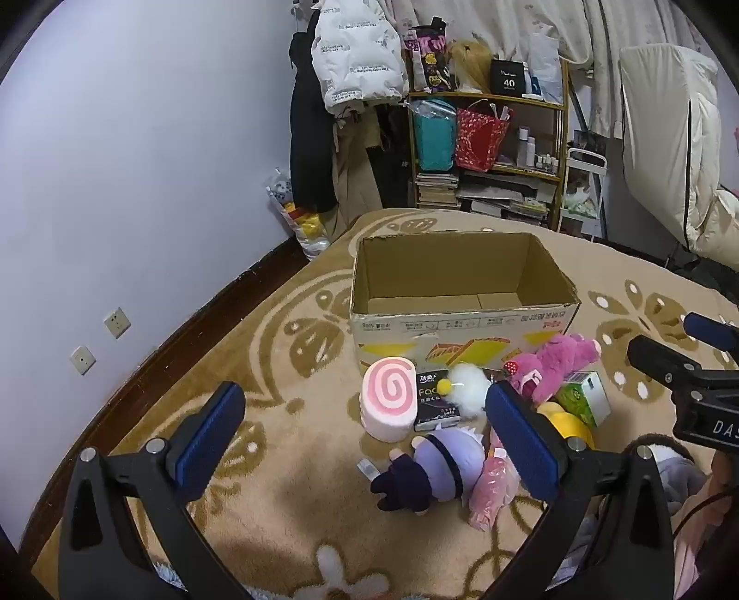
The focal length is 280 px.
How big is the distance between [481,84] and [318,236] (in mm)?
1027

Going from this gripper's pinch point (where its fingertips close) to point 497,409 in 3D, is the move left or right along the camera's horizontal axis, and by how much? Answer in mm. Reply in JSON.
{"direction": "right", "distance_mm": 50}

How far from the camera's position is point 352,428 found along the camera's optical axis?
0.920ft

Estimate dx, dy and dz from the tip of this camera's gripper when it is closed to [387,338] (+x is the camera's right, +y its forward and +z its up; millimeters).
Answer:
(22, 144, -1)

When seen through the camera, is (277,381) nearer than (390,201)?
Yes

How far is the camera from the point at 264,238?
1298 mm

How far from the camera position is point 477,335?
0.269 meters

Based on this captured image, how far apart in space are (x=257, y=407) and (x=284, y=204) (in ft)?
3.431

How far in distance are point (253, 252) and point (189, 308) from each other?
1.337 ft

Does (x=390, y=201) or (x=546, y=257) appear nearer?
(x=546, y=257)

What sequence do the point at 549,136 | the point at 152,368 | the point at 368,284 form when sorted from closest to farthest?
1. the point at 368,284
2. the point at 152,368
3. the point at 549,136

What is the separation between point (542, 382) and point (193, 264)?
1.176 metres

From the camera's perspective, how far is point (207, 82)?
746 millimetres

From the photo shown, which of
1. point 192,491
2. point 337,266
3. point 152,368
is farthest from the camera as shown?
point 152,368

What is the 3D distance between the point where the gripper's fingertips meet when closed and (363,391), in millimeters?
140

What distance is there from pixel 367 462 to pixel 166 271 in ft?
3.413

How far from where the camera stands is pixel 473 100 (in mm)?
905

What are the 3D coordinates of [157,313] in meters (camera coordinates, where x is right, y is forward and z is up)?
(-0.805, 0.889, -0.045)

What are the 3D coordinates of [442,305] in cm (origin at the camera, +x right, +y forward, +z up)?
(11.2, 40.7, -0.6)

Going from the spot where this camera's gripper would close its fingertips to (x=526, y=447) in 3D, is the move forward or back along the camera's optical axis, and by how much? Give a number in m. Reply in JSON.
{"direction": "back", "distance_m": 0.061}

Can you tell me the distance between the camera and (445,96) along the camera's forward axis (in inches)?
36.83

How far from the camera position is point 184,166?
827mm

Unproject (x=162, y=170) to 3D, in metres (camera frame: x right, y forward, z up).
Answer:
(-0.732, 0.756, 0.473)

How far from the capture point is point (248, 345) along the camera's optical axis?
15.87 inches

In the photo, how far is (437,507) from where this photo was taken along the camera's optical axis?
20.6cm

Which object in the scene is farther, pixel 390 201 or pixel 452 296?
pixel 390 201

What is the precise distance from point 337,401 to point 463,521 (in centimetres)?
18.9
